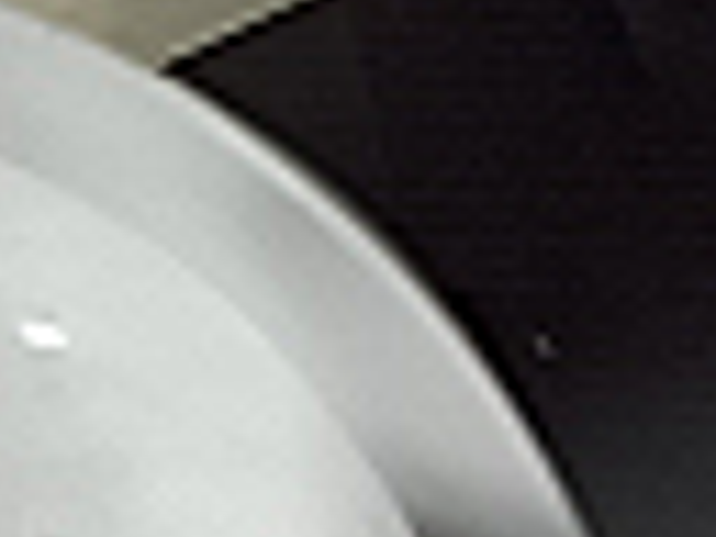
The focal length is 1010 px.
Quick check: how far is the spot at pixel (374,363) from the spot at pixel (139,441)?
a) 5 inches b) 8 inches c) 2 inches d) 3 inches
c)
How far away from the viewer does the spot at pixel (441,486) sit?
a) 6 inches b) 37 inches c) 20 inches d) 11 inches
a)
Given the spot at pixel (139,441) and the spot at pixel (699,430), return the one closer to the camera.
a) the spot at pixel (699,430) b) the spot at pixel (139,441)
b)
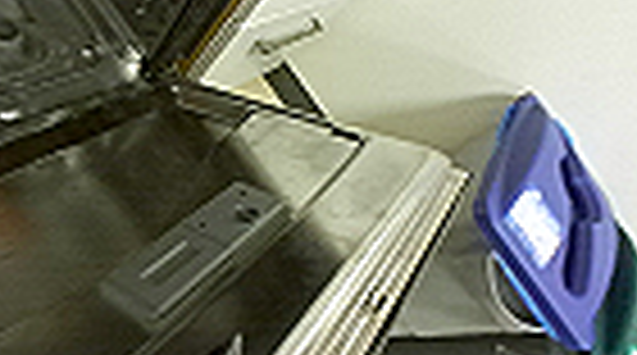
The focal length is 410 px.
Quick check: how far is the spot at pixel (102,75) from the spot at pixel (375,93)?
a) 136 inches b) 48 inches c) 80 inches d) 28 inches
d)
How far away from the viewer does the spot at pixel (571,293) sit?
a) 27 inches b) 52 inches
a)
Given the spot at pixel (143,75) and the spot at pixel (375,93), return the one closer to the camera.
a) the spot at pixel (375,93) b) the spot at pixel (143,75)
b)
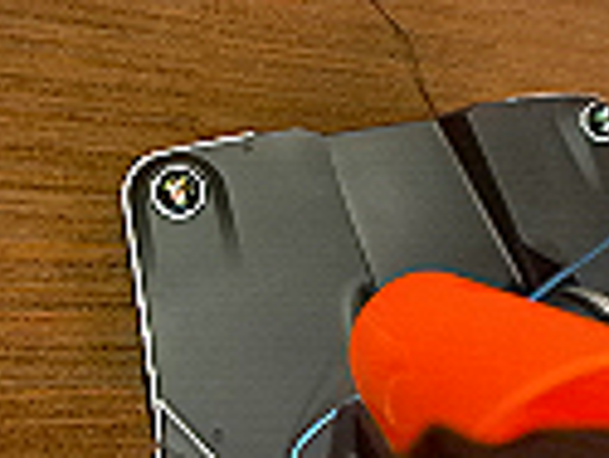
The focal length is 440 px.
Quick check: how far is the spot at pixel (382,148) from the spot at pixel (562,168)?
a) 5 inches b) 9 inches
b)
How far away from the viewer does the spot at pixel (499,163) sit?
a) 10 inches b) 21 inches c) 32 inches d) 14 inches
b)
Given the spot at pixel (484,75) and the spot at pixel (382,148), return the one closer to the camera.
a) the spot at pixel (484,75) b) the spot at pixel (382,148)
b)
